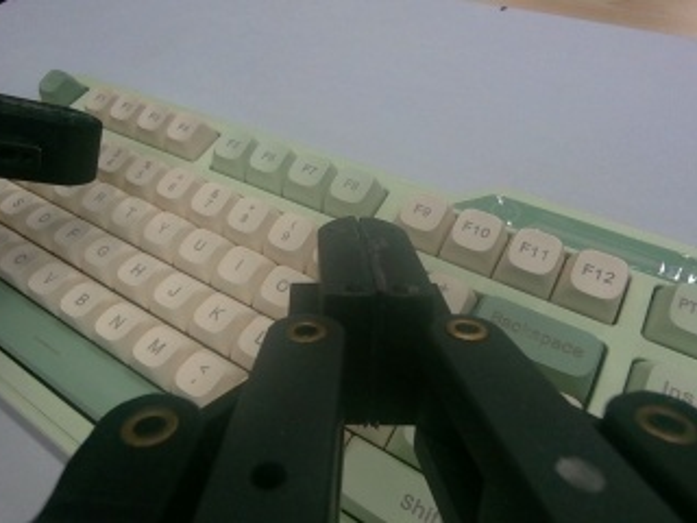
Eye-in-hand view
Can you tell how far the point at (685, 238) is from the camera? In inches, please.
=> 7.7 inches.
Okay, the point at (600, 33) versus the keyboard seen at (190, 251): which one's closer to the camera?
=> The keyboard seen at (190, 251).
i need the depth for the point at (536, 66)
In inches, please.
=> 10.8 inches.
Please compare the point at (630, 35) and the point at (59, 443) and say which is nearer to the camera.
=> The point at (59, 443).
Could you tell me how far apart the point at (59, 443) and the keyboard seen at (190, 251) really are? In inches, please.
=> 2.9 inches.
At what distance from the camera does the point at (473, 301) appear? In inches, please.
=> 5.7 inches.
